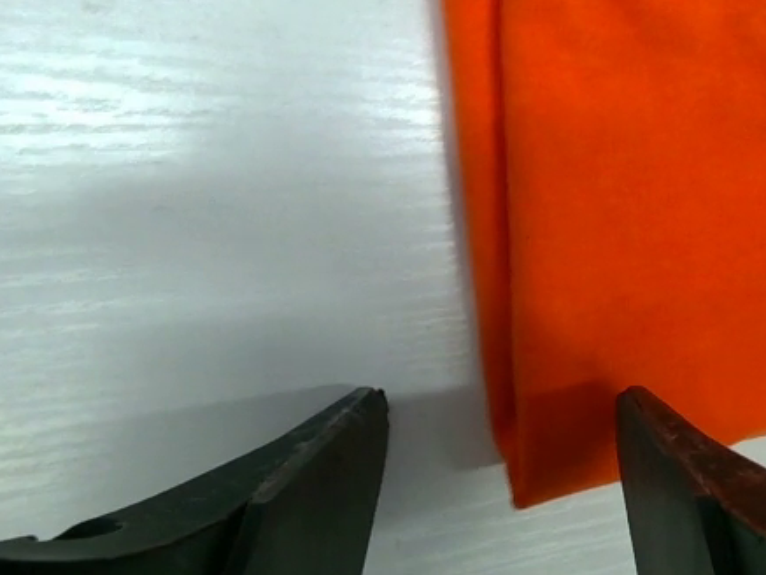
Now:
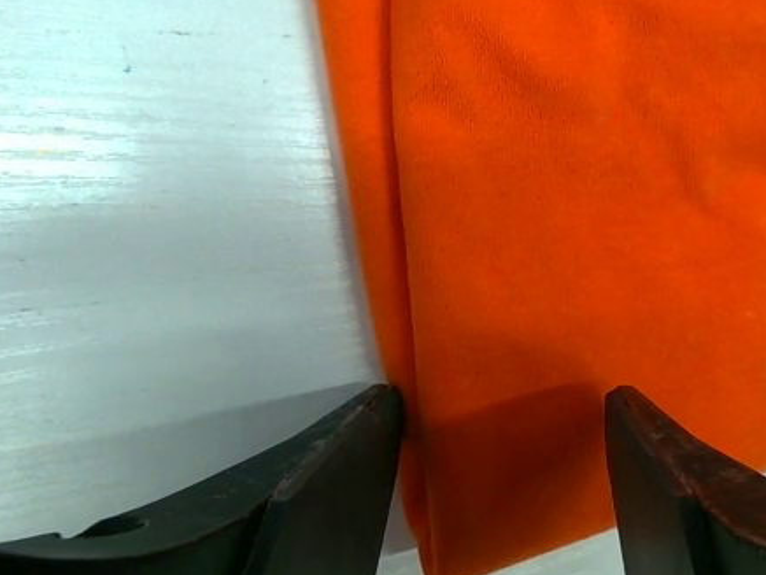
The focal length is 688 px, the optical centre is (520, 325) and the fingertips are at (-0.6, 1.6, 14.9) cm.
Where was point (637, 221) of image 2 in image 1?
[729, 153]
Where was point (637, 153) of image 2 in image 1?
[733, 84]
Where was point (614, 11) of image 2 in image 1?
out of view
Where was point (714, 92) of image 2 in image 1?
out of view
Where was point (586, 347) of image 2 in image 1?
[678, 280]
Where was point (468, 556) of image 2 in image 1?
[556, 475]
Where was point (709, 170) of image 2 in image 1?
out of view
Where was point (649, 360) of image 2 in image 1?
[733, 295]
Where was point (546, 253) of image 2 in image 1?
[639, 181]
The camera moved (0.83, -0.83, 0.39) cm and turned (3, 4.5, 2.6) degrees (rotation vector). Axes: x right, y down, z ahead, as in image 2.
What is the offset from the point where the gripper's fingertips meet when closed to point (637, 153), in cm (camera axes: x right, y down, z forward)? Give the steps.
Match in image 1: (733, 84)
Lens distortion: small
Without the rotation = (733, 84) rotated by (-3, -4.5, -2.6) degrees = (662, 120)
Parallax in y = 120 - 153 = -33 px
Pixels from centre = 120 - 325 = -205 px
Depth = (focal length * move down - pixels from centre * move ahead) / parallax = (688 * (-0.83) - (-205) * 0.39) / (-33) = (-571.04 - (-79.95)) / (-33) = -491.09 / (-33) = 14.9 cm
Right of the camera = (x - centre x) * depth / focal length = (637 - 520) * 14.9 / 688 = 2.5 cm
Down from the camera = (y - centre y) * depth / focal length = (153 - 325) * 14.9 / 688 = -3.7 cm
Offset = (right, down, depth) - fingertips = (2.5, -3.7, 14.9) - (-0.6, 1.6, 14.9) = (3.1, -5.3, 0.0) cm
Between the fingers? no
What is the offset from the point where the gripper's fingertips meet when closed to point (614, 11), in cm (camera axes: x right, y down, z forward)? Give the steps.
Match in image 1: out of view, so can't triangulate
Depth by eye: about 14.7 cm
Right of the camera = (x - centre x) * depth / focal length = (614 - 520) * 14.7 / 688 = 2.0 cm
Down from the camera = (y - centre y) * depth / focal length = (11 - 325) * 14.7 / 688 = -6.7 cm
Offset = (right, down, depth) - fingertips = (2.0, -6.7, 14.7) - (-0.6, 1.6, 14.9) = (2.6, -8.3, -0.2) cm
Between the fingers? no
